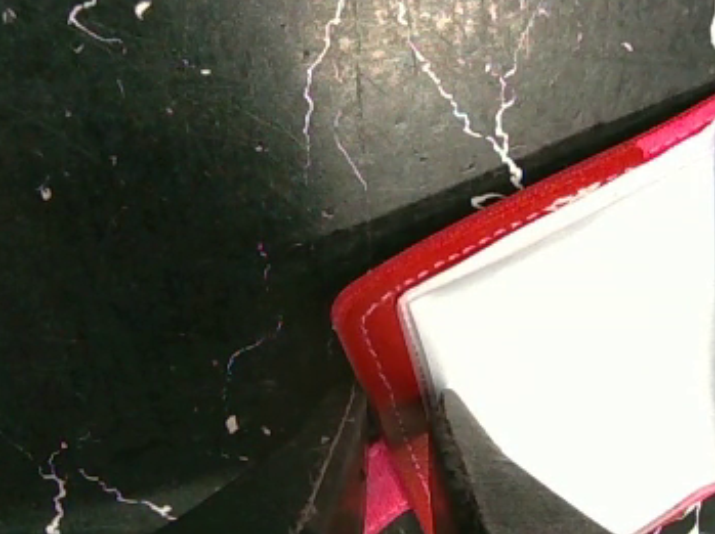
What is the distance between the camera and the point at (66, 524)?
[A] 7.7 centimeters
[B] 14.6 centimeters
[C] 27.7 centimeters
[D] 4.0 centimeters
Answer:
B
Estimate the distance between the camera and the point at (89, 500).
[A] 14.4 centimeters
[B] 21.6 centimeters
Answer:
A
From this vantage point, how far off is the point at (664, 205)?
[A] 29.4 centimeters
[B] 13.7 centimeters
Answer:
B
